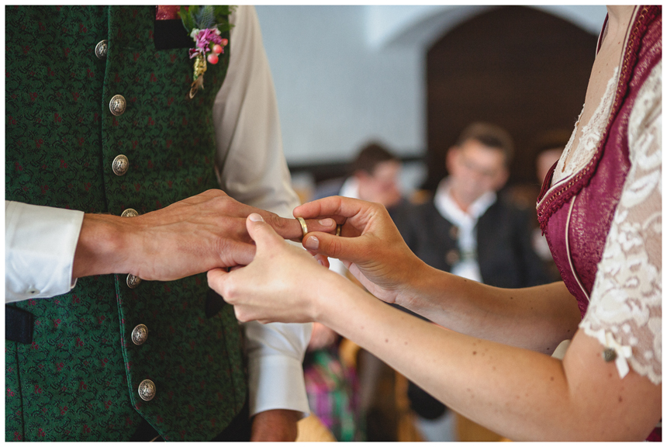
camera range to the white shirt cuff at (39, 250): 64.8 cm
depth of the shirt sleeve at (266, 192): 90.1 cm
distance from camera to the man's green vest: 72.4 cm
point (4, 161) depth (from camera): 68.5 cm
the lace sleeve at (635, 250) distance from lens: 60.0 cm
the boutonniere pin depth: 77.5 cm
